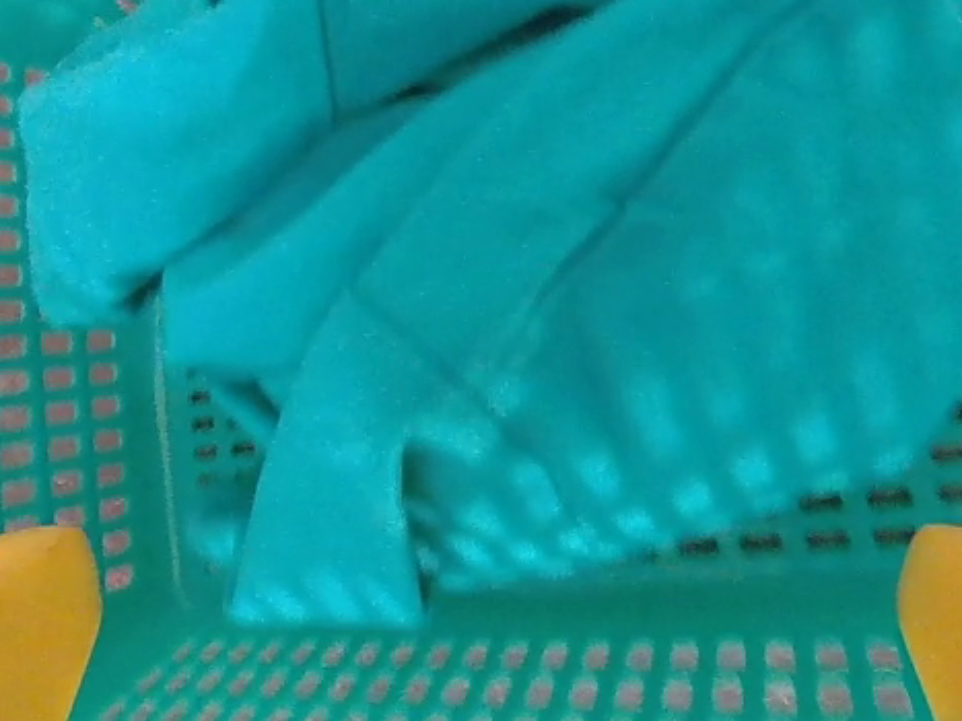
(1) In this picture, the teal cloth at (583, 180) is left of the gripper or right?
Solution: Right
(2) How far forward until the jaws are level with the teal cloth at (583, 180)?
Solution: 0.054 m
